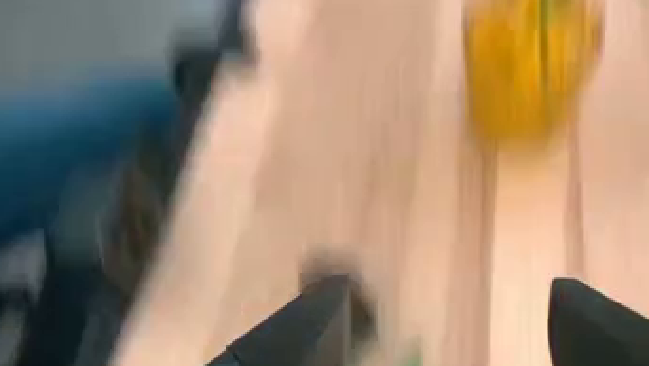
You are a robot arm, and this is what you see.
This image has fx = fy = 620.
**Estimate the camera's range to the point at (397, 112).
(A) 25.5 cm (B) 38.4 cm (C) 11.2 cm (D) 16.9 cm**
B

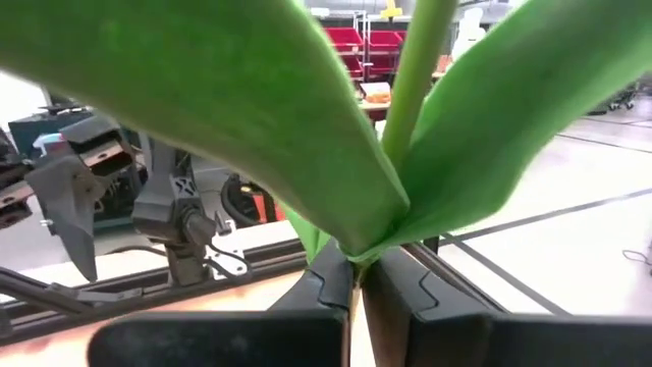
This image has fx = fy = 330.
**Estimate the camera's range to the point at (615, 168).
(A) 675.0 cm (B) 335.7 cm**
B

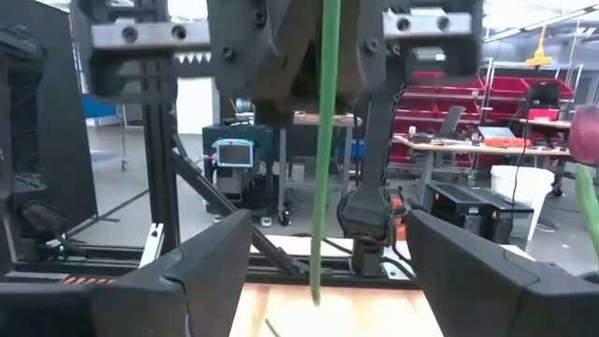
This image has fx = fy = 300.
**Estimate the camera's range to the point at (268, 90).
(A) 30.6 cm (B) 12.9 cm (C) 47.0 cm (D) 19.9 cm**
B

